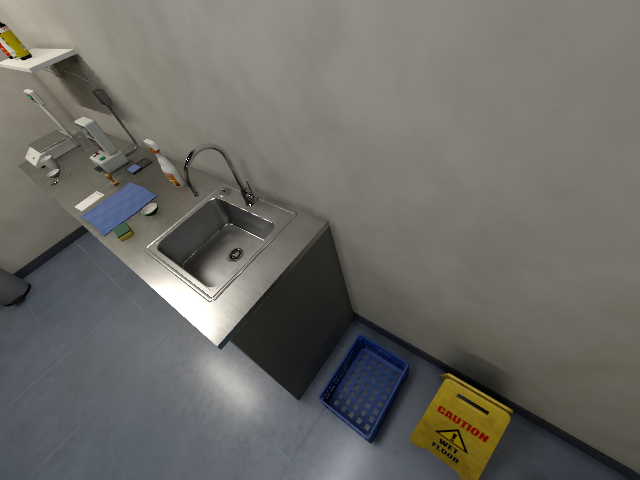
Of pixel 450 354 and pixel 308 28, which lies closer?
pixel 308 28

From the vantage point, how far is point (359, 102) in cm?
71.4

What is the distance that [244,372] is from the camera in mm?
1801

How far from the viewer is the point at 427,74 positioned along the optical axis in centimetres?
57.3

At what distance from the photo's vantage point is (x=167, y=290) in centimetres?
114.3

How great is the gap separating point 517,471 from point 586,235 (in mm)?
1245

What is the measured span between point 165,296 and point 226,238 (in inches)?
18.39

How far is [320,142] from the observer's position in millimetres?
902

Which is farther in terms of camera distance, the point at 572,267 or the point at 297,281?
the point at 297,281

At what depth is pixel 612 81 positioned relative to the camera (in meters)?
0.426

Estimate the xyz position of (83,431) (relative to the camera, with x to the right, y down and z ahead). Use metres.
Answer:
(-1.436, 1.163, 1.776)

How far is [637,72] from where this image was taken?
1.328 ft

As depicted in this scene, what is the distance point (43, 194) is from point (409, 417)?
360.0 centimetres

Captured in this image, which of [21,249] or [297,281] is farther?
[21,249]

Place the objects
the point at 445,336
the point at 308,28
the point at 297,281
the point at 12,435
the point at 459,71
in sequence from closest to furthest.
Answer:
the point at 459,71
the point at 308,28
the point at 297,281
the point at 445,336
the point at 12,435

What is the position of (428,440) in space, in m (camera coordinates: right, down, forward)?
(0.480, 0.887, 1.293)

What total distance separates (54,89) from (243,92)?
259.1 centimetres

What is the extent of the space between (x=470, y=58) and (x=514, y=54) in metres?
0.067

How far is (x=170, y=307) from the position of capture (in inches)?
88.68

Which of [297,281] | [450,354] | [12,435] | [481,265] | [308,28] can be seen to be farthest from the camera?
[12,435]

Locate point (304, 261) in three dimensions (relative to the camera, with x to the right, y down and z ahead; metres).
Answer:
(-0.062, 0.086, 1.172)

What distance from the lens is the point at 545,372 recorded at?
1034 mm

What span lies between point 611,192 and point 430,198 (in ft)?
1.147
